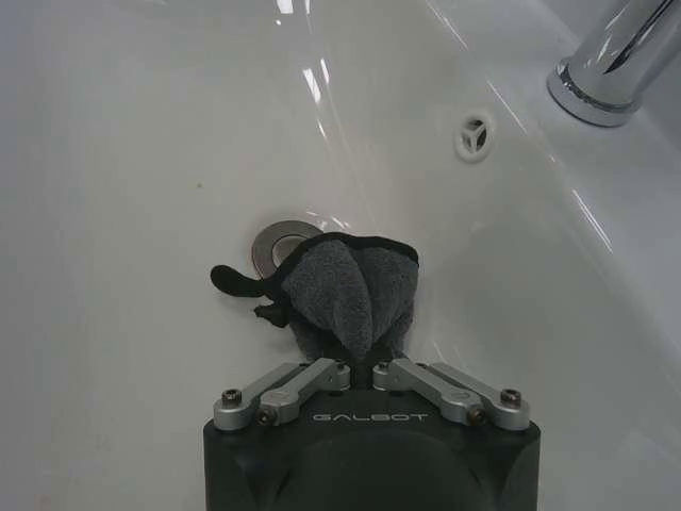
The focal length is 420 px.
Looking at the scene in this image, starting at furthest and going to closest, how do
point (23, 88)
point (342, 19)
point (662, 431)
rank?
point (342, 19) > point (23, 88) > point (662, 431)

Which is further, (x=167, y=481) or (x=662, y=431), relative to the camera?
(x=167, y=481)

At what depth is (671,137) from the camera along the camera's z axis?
0.229 metres

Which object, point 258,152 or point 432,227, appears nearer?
point 432,227

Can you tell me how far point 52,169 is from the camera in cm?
27.0

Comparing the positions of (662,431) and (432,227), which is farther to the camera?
(432,227)

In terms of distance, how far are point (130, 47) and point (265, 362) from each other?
0.272 metres

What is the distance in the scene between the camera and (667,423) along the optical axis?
160 millimetres

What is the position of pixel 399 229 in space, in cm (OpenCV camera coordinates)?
(4.5, -2.0, 28.1)

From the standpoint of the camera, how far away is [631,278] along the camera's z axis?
17.6cm

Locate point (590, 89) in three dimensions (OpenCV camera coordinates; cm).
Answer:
(13.7, -9.0, 21.8)

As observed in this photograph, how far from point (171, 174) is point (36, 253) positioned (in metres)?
0.097

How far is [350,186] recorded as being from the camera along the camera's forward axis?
310 mm

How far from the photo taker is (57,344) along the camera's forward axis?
221mm

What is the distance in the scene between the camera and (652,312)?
16.8cm

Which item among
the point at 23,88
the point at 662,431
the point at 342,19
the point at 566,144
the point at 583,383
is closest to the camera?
the point at 662,431

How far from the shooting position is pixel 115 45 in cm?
32.2

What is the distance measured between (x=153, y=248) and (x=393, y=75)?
201 millimetres

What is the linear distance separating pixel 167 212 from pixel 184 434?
0.466 feet

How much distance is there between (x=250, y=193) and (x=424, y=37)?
0.158m

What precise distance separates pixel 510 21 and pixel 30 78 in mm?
335

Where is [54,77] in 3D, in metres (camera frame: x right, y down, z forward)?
(-0.202, -0.133, 0.298)

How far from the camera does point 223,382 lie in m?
0.228
